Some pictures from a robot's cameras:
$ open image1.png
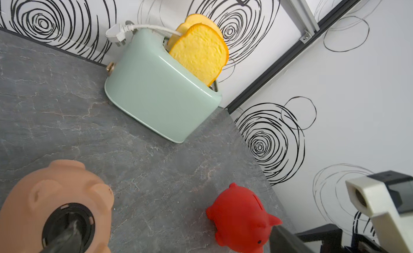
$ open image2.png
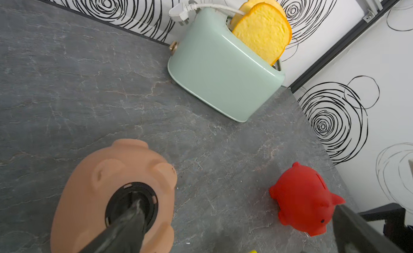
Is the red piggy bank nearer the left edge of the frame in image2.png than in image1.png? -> no
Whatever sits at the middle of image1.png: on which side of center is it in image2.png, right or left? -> right
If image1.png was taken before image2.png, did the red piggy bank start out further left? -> yes
